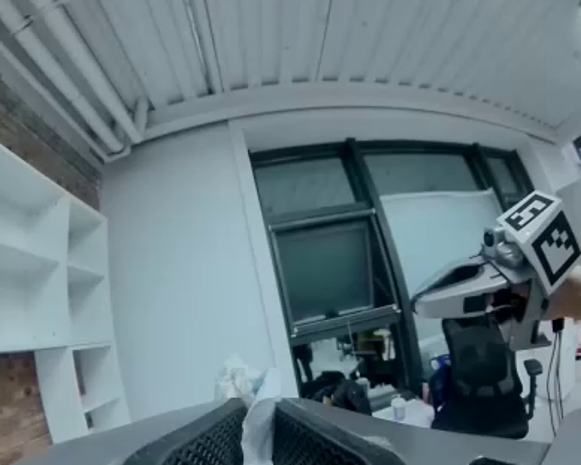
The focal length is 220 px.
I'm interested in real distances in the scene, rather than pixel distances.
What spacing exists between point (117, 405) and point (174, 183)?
141.6 centimetres

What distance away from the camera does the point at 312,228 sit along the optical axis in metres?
1.854

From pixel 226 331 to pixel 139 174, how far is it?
4.299 ft

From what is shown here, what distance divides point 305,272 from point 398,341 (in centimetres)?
95.4

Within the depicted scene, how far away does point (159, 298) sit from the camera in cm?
118.0

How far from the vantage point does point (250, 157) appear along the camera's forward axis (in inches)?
78.86

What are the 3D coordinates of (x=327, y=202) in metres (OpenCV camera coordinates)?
(0.332, -0.269, 2.085)

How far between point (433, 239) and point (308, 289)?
1.270 m

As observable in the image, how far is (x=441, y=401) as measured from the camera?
1155mm

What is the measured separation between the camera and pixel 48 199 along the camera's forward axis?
0.671 metres

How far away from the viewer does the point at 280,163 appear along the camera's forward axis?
6.992 ft

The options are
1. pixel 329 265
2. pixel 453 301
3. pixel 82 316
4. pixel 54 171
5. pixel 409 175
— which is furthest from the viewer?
pixel 409 175

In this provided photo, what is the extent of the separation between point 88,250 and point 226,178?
38.16 inches

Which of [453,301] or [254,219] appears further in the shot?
[254,219]

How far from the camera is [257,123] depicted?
174.1 cm

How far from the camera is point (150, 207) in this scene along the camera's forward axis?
1.397m

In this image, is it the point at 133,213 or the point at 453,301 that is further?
the point at 133,213

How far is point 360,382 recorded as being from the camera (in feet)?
5.113

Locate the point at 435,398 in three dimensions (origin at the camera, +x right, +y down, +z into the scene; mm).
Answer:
(1105, 1101, 1240)

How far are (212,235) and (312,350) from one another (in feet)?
3.703

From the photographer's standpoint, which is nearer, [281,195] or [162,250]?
[162,250]

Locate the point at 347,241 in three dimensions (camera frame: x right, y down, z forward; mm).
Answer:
(480, 68, 1943)

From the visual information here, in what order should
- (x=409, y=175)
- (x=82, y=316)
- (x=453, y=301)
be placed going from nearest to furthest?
(x=453, y=301), (x=82, y=316), (x=409, y=175)
